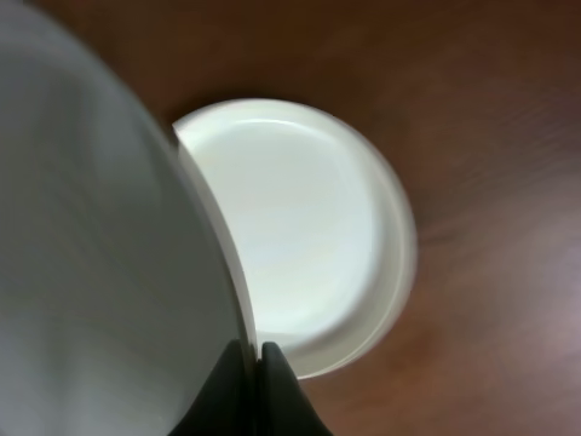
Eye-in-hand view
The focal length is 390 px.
The white plate is roughly 11.7 cm across.
At its longest, the white plate measures roughly 18.5 cm.
Measured from the camera, the white plate is 26.4 cm away.
